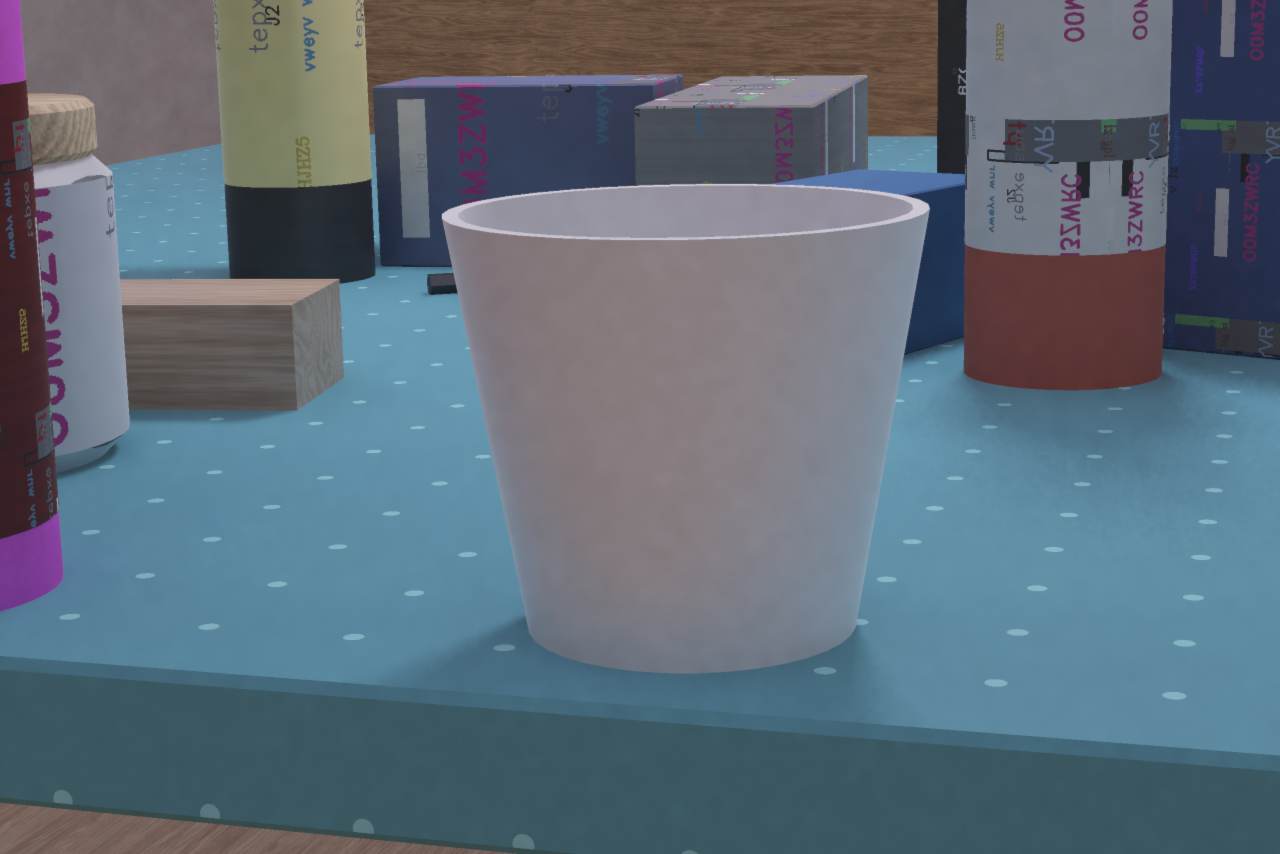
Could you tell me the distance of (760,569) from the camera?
40.5 centimetres

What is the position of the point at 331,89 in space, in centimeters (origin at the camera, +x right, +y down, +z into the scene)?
(-12.3, -13.4, 89.3)

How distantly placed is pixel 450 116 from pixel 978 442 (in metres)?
0.403

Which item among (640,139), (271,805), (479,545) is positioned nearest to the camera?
(271,805)

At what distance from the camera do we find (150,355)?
0.659 meters

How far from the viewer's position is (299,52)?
88.5cm

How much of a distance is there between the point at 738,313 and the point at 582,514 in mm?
49

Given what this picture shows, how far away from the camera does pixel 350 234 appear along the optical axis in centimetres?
90.9

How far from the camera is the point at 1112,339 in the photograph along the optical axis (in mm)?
660

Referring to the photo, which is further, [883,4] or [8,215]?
[883,4]

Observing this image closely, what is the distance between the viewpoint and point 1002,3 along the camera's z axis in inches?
25.54

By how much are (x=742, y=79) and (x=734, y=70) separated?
3.254 metres

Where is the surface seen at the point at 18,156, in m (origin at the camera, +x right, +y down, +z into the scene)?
(-0.126, -0.055, 0.454)

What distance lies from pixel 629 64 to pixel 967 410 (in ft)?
12.578

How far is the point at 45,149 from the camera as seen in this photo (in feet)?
1.854

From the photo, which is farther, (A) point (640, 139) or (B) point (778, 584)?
(A) point (640, 139)

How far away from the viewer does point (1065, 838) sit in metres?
0.374
